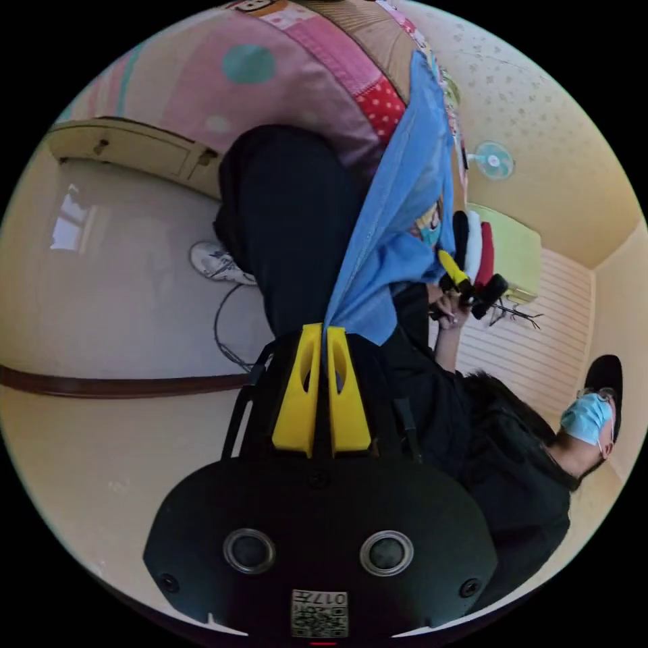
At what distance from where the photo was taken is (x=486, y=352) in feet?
7.55

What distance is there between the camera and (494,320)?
2172 mm

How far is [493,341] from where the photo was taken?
222.0cm
